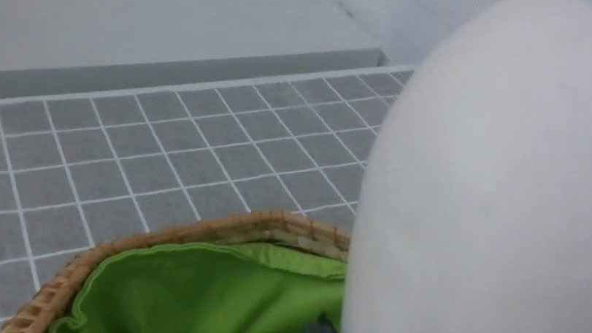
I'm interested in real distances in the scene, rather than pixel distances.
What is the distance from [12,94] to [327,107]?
31.4 centimetres

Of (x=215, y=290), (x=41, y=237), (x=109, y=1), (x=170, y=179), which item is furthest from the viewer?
(x=109, y=1)

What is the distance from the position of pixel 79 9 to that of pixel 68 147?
247 mm

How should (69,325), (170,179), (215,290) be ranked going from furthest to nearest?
(170,179)
(215,290)
(69,325)

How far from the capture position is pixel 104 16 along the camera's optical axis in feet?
2.448

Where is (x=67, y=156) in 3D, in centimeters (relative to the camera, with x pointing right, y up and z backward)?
(-19.9, 0.9, -56.6)

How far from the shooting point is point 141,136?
0.605m

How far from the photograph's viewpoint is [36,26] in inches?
27.59

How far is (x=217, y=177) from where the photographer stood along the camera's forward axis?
563mm

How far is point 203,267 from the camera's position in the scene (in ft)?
0.952

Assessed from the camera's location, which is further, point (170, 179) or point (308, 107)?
point (308, 107)

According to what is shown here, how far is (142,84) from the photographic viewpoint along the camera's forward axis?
0.683 meters

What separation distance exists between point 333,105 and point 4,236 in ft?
1.179

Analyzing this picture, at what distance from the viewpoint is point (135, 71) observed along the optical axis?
2.204 feet

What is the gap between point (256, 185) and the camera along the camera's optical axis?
21.98 inches

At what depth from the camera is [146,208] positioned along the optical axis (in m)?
0.516

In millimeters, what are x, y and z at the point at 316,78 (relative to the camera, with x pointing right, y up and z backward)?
(22, 98, -750)

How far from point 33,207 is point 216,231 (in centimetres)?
26.3

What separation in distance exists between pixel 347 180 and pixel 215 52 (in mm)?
225

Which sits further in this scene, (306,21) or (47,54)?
(306,21)

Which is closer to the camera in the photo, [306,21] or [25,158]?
[25,158]

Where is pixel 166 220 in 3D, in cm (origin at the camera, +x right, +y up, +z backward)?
(-10.0, -4.2, -50.4)
